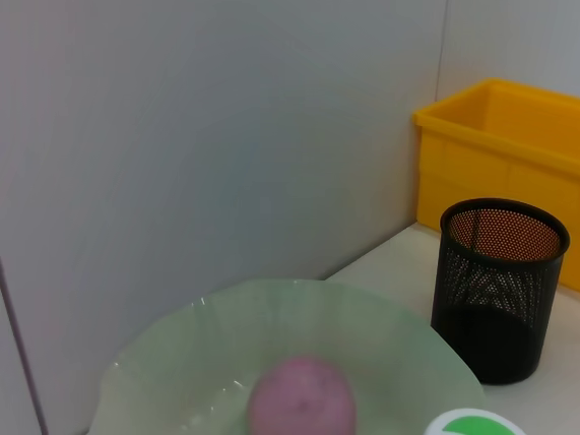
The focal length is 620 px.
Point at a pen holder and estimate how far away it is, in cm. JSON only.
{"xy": [498, 288], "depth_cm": 39.8}
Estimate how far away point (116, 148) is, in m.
0.345
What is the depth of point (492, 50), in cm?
62.6
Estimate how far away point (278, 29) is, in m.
0.403
